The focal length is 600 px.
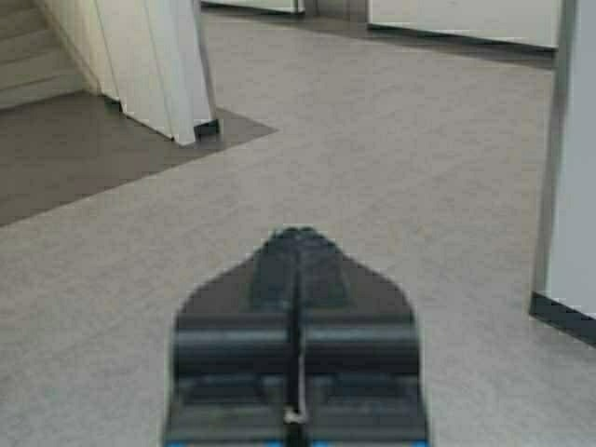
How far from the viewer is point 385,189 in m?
2.798

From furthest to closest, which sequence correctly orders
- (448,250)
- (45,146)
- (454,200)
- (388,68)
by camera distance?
1. (388,68)
2. (45,146)
3. (454,200)
4. (448,250)

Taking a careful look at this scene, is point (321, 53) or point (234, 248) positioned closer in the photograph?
point (234, 248)

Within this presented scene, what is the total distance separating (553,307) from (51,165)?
2788 mm

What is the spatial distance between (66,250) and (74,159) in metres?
1.105

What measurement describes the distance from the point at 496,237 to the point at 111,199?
1812 mm

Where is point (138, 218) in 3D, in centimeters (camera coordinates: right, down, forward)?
(-82.0, 3.6, 274.0)

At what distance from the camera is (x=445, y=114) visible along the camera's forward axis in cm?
366.8

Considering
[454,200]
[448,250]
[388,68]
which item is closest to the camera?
[448,250]

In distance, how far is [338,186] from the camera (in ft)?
9.417

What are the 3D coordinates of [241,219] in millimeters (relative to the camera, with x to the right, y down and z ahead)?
(-340, 39, 2650)

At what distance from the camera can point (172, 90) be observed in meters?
3.402

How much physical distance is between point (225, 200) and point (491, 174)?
125.9 cm

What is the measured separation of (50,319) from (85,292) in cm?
16.7

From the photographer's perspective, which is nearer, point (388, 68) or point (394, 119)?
point (394, 119)

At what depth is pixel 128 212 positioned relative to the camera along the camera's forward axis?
279.0cm

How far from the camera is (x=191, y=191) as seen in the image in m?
2.952

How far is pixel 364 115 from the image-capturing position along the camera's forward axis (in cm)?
374.0

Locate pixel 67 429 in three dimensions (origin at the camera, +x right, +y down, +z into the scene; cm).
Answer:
(-68.3, 59.7, 163.9)

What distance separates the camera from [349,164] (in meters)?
3.096

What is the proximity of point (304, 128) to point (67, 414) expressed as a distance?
7.562 ft

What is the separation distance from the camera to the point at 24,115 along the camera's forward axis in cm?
433.0

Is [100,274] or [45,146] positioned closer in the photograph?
[100,274]
